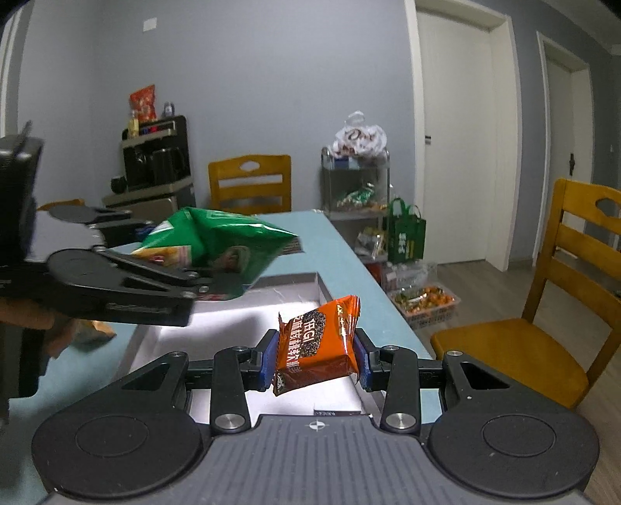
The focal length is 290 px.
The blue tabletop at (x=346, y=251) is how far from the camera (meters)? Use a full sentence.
The range from the camera to the blue tabletop at (x=346, y=251) is 0.488 m.
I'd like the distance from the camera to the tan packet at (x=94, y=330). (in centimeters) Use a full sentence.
In camera coordinates, the tan packet at (x=94, y=330) has a depth of 25.2 cm.
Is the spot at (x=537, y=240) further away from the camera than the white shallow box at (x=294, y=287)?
Yes
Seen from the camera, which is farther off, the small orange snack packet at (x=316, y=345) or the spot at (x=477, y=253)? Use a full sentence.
Between the spot at (x=477, y=253) and the small orange snack packet at (x=316, y=345), the one that lies farther from the camera is the spot at (x=477, y=253).
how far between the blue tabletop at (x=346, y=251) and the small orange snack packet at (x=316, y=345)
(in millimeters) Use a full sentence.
The Euclidean distance from the blue tabletop at (x=346, y=251) to the small orange snack packet at (x=316, y=345) measures 369 mm.
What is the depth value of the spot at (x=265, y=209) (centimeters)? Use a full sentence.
The estimated depth of the spot at (x=265, y=209) from the camera is 145.0 cm.
